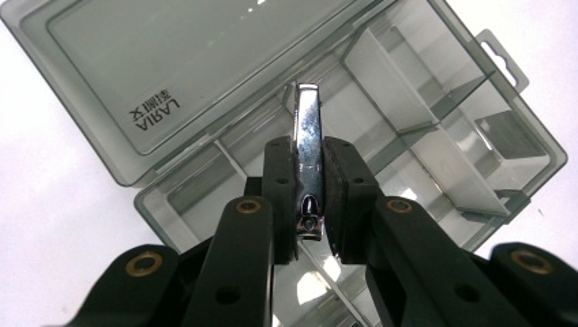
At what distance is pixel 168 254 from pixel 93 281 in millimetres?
148

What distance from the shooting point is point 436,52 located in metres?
0.188

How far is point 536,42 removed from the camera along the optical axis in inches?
8.38

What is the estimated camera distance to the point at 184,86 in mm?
171

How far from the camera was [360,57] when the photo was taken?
0.173 meters

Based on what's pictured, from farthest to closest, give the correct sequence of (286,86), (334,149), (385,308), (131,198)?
(131,198) > (286,86) > (334,149) > (385,308)

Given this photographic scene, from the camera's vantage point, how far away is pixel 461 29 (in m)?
0.164

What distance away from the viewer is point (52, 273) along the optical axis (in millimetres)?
168

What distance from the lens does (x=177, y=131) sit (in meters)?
0.162

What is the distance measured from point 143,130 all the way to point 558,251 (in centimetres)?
28.2

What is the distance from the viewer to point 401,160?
0.642 feet

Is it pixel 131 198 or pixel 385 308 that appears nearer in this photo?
pixel 385 308

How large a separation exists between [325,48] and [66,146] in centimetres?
16.0

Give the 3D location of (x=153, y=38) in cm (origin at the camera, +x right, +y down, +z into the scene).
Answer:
(-8.2, -7.5, 17.8)

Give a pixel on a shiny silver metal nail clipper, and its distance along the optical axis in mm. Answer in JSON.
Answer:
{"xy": [308, 160], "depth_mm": 99}

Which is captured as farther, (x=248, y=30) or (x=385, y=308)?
(x=248, y=30)

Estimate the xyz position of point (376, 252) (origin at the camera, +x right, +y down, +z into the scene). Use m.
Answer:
(0.022, 0.023, 0.076)

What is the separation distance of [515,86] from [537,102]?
0.195 ft
